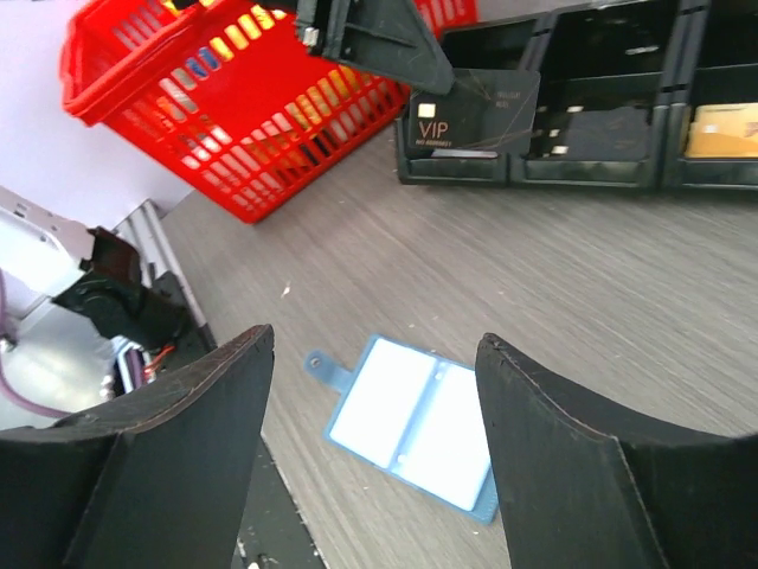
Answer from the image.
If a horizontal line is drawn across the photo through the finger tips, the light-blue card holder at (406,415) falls below it.
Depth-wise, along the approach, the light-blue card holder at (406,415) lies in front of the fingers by 8 centimetres.
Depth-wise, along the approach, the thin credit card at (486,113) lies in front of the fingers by 22 centimetres.
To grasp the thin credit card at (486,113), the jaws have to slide right.
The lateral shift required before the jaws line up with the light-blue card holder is 2 centimetres right.
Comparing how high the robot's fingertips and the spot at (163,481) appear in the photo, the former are higher.
